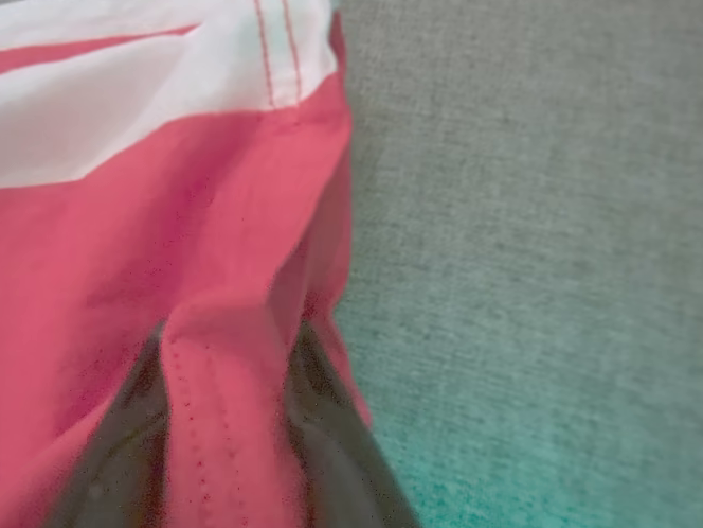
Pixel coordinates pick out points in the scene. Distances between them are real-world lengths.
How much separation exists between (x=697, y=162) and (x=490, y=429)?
7.2cm

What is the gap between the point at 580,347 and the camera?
108 millimetres

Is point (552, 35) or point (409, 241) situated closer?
point (409, 241)

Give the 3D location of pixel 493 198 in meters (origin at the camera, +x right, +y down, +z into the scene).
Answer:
(0.029, -0.013, 0.119)

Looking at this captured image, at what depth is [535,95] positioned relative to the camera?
5.13 inches

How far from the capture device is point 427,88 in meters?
0.13

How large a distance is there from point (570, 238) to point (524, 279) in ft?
0.04

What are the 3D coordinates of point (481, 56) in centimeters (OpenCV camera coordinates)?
(2.9, -4.8, 13.5)

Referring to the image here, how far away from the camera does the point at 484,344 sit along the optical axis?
0.350 feet

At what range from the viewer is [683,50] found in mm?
138

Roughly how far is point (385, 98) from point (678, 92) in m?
0.06

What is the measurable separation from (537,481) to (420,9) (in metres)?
0.11

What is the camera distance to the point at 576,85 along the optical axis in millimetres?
132

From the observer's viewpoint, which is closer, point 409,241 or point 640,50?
point 409,241

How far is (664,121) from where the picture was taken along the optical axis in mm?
129

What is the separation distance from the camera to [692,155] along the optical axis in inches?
4.95

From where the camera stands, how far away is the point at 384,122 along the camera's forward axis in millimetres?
126

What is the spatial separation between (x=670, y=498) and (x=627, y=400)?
17mm

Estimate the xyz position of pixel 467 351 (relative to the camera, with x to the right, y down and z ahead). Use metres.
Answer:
(0.021, 0.017, 0.106)
